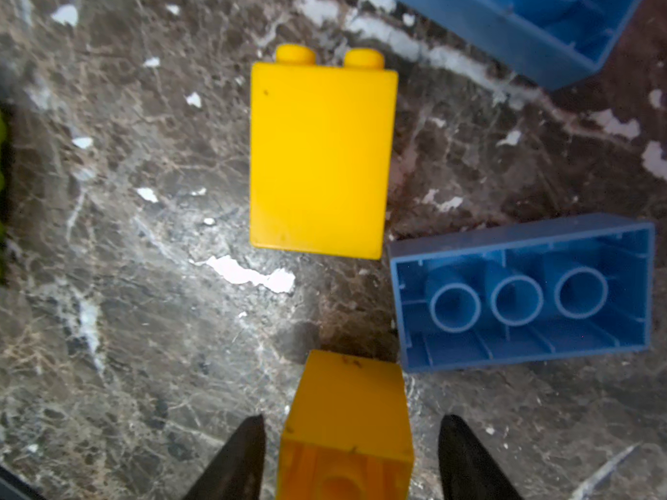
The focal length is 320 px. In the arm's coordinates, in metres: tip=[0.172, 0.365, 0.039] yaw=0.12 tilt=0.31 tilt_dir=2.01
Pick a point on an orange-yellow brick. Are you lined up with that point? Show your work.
Orange-yellow brick: at (343, 453)
Spot straight below the gripper: (346, 432)
Gap right in the image ≈ 0.001 m
Gap up in the image ≈ 0.007 m, after correcting for the viewing angle (in raw pixels, the point is below the landing spot)
Image right, in the arm's axes = (cos(yaw), sin(yaw)) = (cos(0.12), sin(0.12)) = (0.993, 0.120)
Image up, in the arm's axes = (-sin(yaw), cos(yaw)) = (-0.120, 0.993)
Move = gap right * image right + gap up * image up = 0.001 * (0.993, 0.120) + 0.007 * (-0.120, 0.993) = (0.000, 0.007) m
Goal = tip + move = (0.172, 0.365) + (0.000, 0.007) = (0.172, 0.372) m
Length of the move = sqrt(0.000^2 + 0.007^2) = 0.007 m
Lined up (within 0.02 m)? 0.007 < 0.02, so yes
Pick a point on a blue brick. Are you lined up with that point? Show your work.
Blue brick: at (521, 292)
Spot straight below the gripper: (346, 432)
Gap right in the image ≈ 0.048 m
Gap up in the image ≈ 0.039 m
Image right, in the arm's axes = (cos(yaw), sin(yaw)) = (cos(0.12), sin(0.12)) = (0.993, 0.120)
Image up, in the arm's axes = (-sin(yaw), cos(yaw)) = (-0.120, 0.993)
Move = gap right * image right + gap up * image up = 0.048 * (0.993, 0.120) + 0.039 * (-0.120, 0.993) = (0.043, 0.044) m
Goal = tip + move = (0.172, 0.365) + (0.043, 0.044) = (0.215, 0.409) m
Length of the move = sqrt(0.043^2 + 0.044^2) = 0.062 m
Lined up (within 0.02 m)? 0.062 >= 0.02, so no
